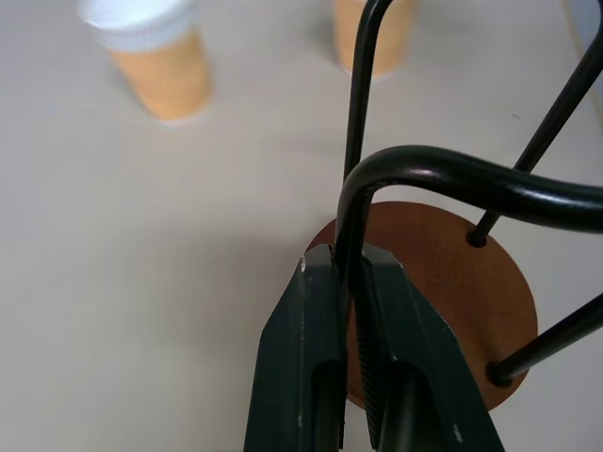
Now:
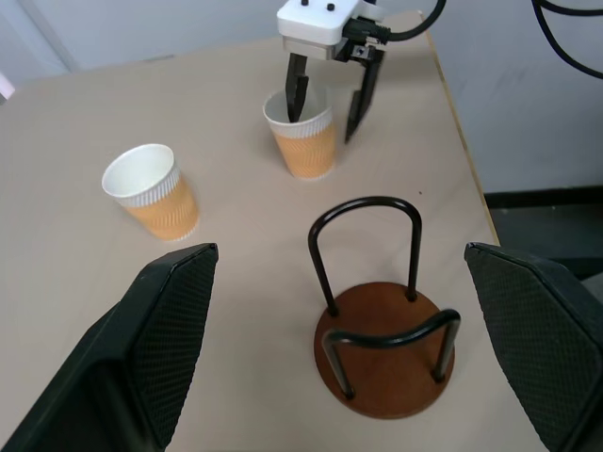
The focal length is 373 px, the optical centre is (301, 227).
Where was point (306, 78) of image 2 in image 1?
out of view
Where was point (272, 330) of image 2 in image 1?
[280, 253]
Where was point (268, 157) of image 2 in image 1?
[312, 45]
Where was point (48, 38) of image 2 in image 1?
out of view
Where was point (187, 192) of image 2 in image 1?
[198, 57]
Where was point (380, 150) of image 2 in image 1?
[462, 59]
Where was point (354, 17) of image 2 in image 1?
out of view
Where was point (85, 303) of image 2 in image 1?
[41, 177]
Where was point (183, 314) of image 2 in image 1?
on the gripper
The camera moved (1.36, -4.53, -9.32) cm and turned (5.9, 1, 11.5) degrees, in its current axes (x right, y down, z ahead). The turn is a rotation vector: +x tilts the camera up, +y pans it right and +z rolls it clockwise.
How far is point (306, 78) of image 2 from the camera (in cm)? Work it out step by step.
Match in image 1: out of view, so can't triangulate
Estimated depth ~ 35.2 cm
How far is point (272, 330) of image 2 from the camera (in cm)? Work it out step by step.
Match in image 1: (280, 253)
Lens distortion: small
With the camera's turn undone = (280, 253) rotated by (-5.9, -1, -11.5) degrees = (283, 296)
Shift in y = 296 - 330 = -34 px
Pixels from centre = 296 - 227 = 69 px
Depth = (focal length * move down - pixels from centre * move ahead) / shift = (373 * (-4.53) - 69 * (-9.32)) / (-34) = (-1689.69 - (-643.08)) / (-34) = -1046.61 / (-34) = 30.8 cm
